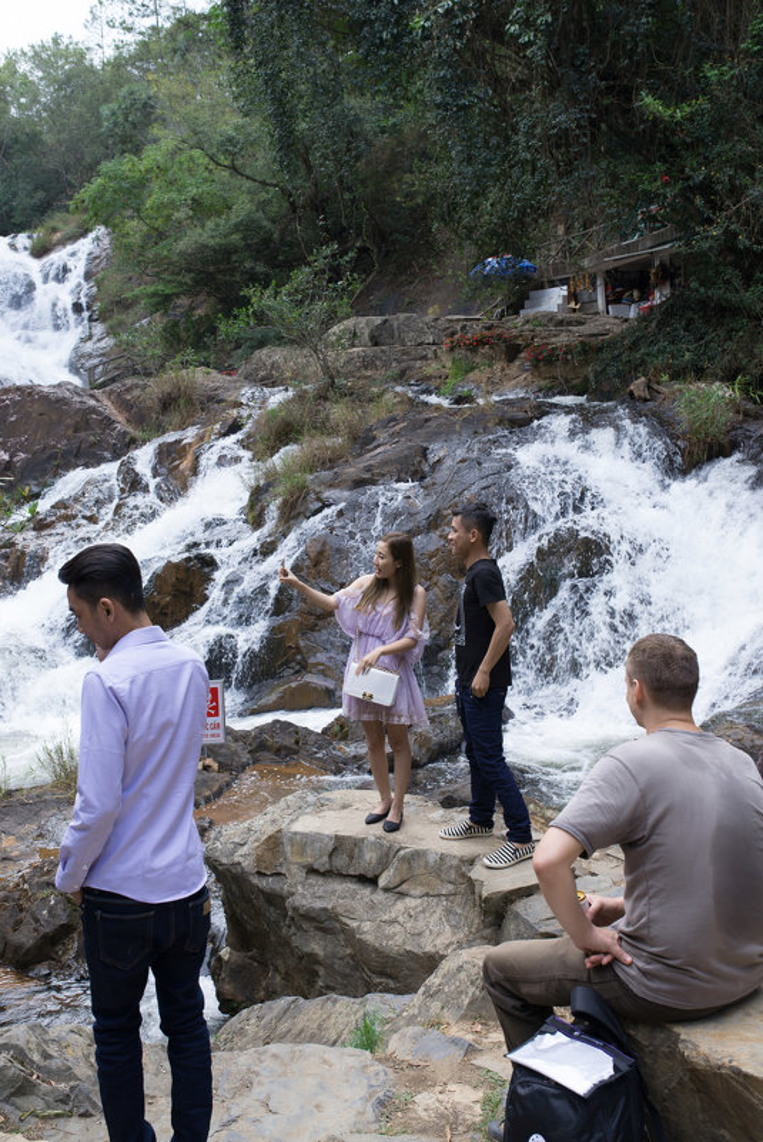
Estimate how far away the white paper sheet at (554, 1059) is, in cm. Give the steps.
Edges: (507, 1054), (614, 1072)
Real size ≈ 25.6 cm
Size in pixels = √((614 − 507)² + (1072 − 1054)²) = 109 px
Focal length ≈ 900 px
Depth = focal length × real size ÷ size in pixels = 900 × 25.6 ÷ 109 = 211.4 cm
